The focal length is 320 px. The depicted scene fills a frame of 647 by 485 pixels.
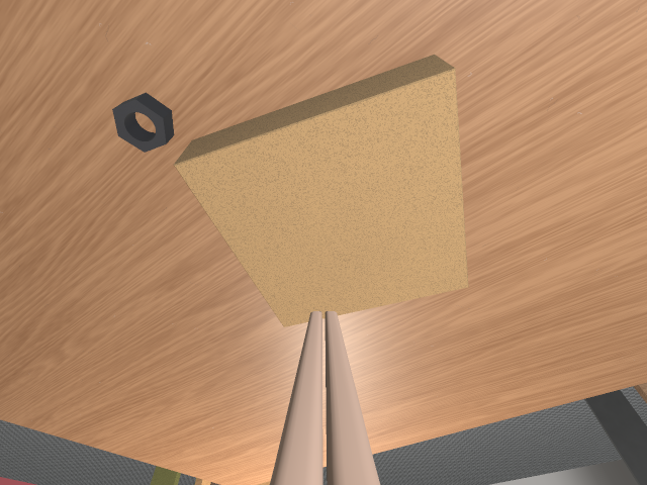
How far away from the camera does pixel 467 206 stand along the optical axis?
0.29 m

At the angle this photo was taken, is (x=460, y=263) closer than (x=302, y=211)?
No

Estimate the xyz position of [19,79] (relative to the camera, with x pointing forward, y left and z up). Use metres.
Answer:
(0.216, 0.204, 0.110)

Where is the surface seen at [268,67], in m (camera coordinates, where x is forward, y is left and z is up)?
(0.214, 0.037, 0.116)

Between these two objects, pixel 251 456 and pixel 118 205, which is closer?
pixel 118 205

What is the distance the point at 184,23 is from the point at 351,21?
0.337 ft

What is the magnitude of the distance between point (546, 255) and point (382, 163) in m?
0.23

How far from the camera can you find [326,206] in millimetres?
234

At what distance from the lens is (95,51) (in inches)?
8.14

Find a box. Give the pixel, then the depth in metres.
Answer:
[343, 194], 0.228 metres

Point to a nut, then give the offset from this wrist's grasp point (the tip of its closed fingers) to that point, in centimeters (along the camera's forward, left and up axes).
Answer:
(135,129), offset (10.9, 13.5, 11.1)

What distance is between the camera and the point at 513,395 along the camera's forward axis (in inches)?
20.52

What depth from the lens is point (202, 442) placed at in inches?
24.61

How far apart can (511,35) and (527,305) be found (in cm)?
29.3

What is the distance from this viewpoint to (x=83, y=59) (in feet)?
0.69

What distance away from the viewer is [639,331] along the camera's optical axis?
1.358ft

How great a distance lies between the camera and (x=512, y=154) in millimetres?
256

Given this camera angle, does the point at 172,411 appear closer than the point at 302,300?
No

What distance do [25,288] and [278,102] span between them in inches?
13.50
